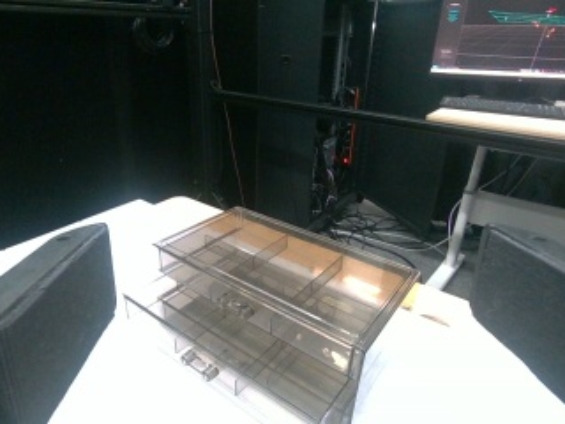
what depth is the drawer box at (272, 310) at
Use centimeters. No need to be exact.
31 cm

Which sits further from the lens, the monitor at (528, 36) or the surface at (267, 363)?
The monitor at (528, 36)

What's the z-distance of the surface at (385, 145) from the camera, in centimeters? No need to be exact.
213 cm

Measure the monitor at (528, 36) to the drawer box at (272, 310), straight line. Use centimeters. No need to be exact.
153 cm

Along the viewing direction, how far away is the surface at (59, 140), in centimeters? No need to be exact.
116 cm

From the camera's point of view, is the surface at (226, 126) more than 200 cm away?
No

